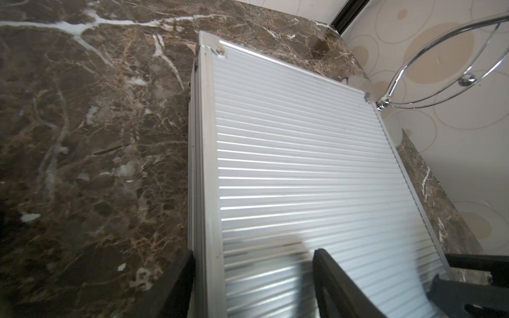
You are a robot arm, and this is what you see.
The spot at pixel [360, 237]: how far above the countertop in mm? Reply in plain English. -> Its height is 64 mm.
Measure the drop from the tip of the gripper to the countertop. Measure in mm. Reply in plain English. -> The drop is 52 mm.
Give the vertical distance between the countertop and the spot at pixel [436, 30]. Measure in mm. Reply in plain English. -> Its height is 113 mm.
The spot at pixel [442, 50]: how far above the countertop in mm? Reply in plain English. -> Its height is 103 mm.
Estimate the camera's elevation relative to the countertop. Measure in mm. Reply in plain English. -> It's 149 mm up.
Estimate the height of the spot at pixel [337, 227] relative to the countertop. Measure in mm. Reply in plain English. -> Its height is 64 mm.
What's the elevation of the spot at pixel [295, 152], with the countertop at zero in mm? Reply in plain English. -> It's 63 mm up.
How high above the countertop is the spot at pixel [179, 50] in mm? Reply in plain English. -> It's 0 mm up.
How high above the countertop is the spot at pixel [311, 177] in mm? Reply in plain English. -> Its height is 64 mm.
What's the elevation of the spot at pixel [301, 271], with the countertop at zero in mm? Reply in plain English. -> Its height is 63 mm.
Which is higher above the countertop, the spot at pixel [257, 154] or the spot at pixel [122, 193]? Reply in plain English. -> The spot at pixel [257, 154] is higher.
